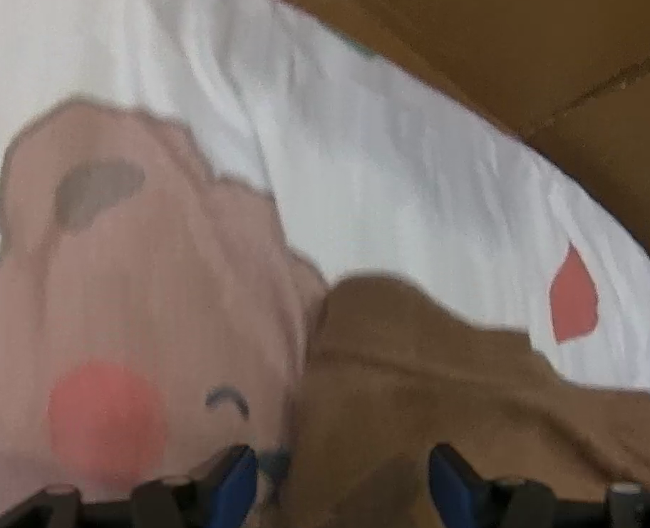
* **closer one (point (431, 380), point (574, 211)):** Point (431, 380).
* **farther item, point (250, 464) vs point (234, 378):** Point (234, 378).
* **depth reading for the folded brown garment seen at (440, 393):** 0.166 m.
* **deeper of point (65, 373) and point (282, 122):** Point (282, 122).
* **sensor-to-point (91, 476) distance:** 0.122 m.
